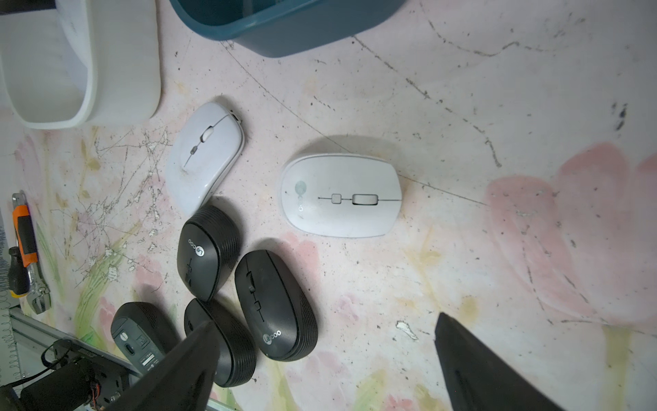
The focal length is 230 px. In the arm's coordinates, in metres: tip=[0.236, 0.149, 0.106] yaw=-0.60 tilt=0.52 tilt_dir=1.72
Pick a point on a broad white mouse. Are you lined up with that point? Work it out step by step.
Broad white mouse: pixel (341, 196)
Going straight down, the gripper lands at: (369, 259)
Offset right in the picture ≈ -0.015 m
Offset up in the picture ≈ 0.048 m
Picture right, in the arm's axes = (cos(yaw), sin(yaw)) = (cos(-0.60), sin(-0.60)) = (0.825, -0.565)
Picture up, in the arm's axes = (-sin(yaw), cos(yaw)) = (0.565, 0.825)
Move = offset right · picture right + offset up · picture up = -0.015 · (0.825, -0.565) + 0.048 · (0.565, 0.825) = (0.015, 0.048) m
Target = tip + move = (0.236, 0.149) + (0.015, 0.048) = (0.251, 0.197) m
Length of the move = √(0.015² + 0.048²) = 0.050 m
Lined up (within 0.02 m)? 0.050 ≥ 0.02, so no
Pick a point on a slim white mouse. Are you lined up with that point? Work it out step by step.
Slim white mouse: pixel (204, 158)
Going straight down, the gripper lands at: (369, 259)
Offset right in the picture ≈ -0.142 m
Offset up in the picture ≈ 0.075 m
Picture right, in the arm's axes = (cos(yaw), sin(yaw)) = (cos(-0.60), sin(-0.60)) = (0.825, -0.565)
Picture up, in the arm's axes = (-sin(yaw), cos(yaw)) = (0.565, 0.825)
Move = offset right · picture right + offset up · picture up = -0.142 · (0.825, -0.565) + 0.075 · (0.565, 0.825) = (-0.075, 0.142) m
Target = tip + move = (0.236, 0.149) + (-0.075, 0.142) = (0.161, 0.291) m
Length of the move = √((-0.075)² + 0.142²) = 0.161 m
Lined up (within 0.02 m)? 0.161 ≥ 0.02, so no
